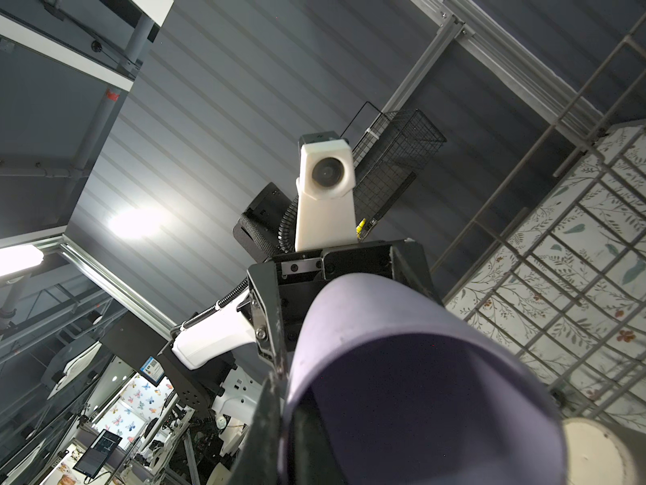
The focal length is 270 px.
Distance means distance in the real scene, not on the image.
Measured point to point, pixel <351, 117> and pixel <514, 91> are 14.2 inches apart.
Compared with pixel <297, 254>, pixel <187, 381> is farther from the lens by 8.4 inches.
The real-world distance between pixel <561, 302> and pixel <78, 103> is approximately 118.1 inches.
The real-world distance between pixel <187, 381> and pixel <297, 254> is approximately 14.0 inches.
